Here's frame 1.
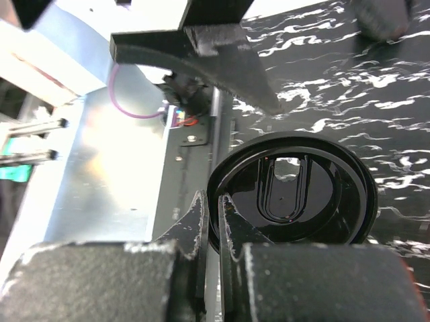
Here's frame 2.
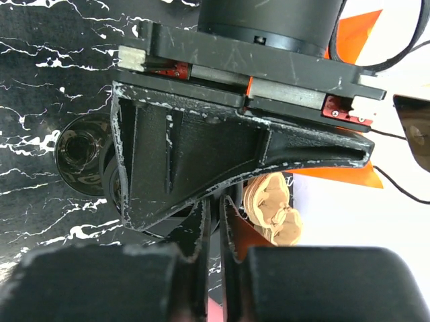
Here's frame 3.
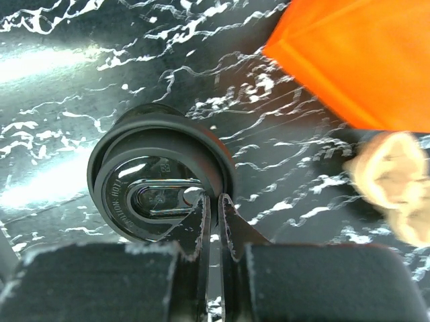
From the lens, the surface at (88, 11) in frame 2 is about 0.33 meters away.
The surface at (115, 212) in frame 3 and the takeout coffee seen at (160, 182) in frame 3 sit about 0.03 meters from each other.
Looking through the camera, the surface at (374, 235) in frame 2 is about 0.57 meters away.
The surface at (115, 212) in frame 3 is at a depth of 0.15 meters.
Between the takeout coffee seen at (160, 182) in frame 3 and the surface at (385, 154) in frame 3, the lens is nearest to the takeout coffee seen at (160, 182) in frame 3.
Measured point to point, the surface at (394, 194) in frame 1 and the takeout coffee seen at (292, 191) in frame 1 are 0.35 meters apart.
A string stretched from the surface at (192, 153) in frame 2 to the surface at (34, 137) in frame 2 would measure 0.29 meters.
